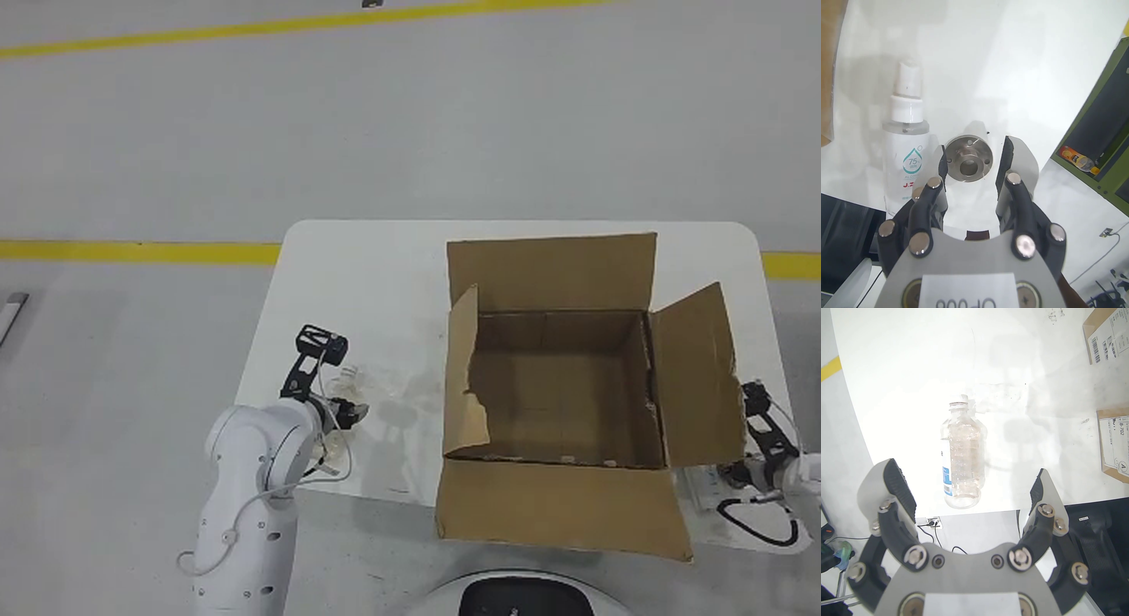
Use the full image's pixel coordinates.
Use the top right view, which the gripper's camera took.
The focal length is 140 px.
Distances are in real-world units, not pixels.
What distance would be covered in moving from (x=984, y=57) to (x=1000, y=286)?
6.03 inches

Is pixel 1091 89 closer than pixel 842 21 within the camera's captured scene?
No

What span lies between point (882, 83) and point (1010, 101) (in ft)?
0.41

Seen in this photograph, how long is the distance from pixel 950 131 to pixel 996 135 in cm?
4.9

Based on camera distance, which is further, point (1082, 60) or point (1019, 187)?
point (1082, 60)

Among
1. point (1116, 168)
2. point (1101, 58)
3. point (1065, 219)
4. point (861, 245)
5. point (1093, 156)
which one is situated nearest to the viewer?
point (1101, 58)

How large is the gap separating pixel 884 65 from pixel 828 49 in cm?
4.7

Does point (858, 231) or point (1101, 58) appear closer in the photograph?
point (1101, 58)

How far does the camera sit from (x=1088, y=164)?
0.61 meters

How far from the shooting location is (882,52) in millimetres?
115

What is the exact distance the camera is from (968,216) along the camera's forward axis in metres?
0.20

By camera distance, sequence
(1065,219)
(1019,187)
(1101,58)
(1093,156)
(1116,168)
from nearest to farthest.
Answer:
(1019,187), (1101,58), (1116,168), (1093,156), (1065,219)

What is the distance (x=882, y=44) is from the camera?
0.368 ft

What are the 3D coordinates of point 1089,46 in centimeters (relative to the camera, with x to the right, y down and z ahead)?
(11.3, -10.7, 12.3)

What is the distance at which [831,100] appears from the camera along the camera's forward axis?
126 mm

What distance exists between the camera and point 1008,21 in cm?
11.1

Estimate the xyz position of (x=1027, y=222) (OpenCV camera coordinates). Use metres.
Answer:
(0.024, 0.033, 0.066)

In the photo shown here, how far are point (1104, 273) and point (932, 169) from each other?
2.85 meters

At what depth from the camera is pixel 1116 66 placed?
563 mm

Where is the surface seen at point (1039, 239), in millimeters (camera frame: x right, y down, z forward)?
(30, 40, 65)

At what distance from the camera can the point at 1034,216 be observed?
72mm

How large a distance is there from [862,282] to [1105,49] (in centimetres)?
89.1

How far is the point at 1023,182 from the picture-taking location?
87 millimetres
